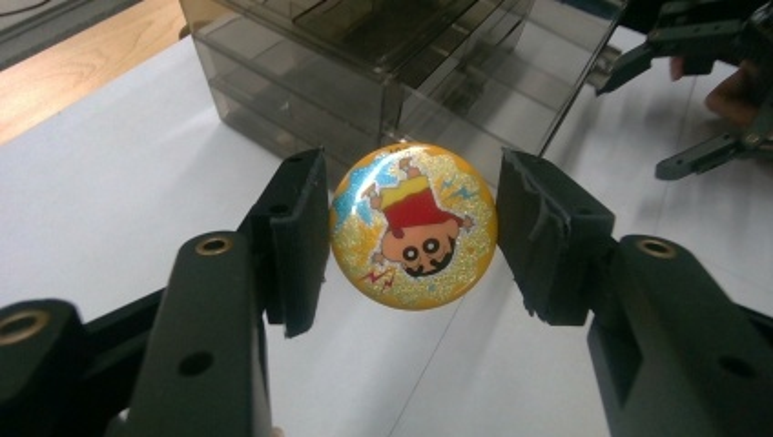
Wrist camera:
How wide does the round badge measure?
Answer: Probably around 40 millimeters.
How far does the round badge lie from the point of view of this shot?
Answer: Depth: 94 millimeters.
